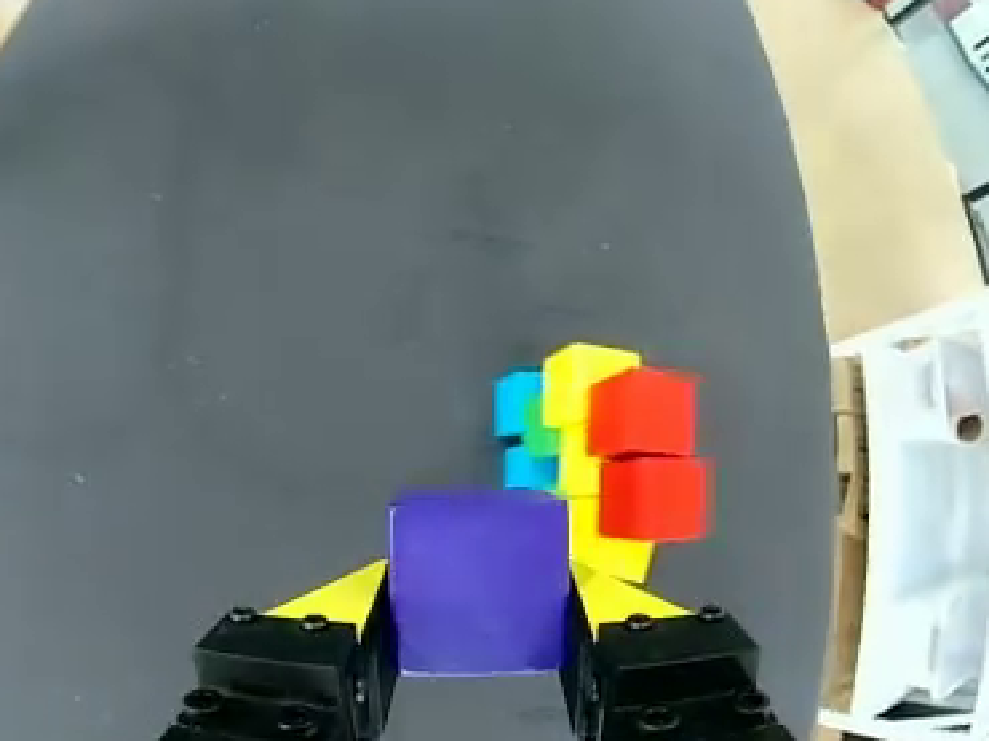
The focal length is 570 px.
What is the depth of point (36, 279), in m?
0.23
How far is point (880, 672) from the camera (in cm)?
106.5
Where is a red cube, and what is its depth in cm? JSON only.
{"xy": [656, 501], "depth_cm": 18.4}
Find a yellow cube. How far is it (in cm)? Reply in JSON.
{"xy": [573, 367], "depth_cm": 23.0}
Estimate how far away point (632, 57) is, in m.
0.40
